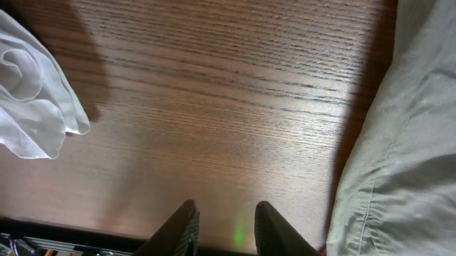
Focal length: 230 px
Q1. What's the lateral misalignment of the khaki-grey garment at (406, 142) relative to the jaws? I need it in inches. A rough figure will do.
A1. right by 5 inches

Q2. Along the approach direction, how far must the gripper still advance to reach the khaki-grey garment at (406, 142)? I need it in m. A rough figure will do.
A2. roughly 0.06 metres

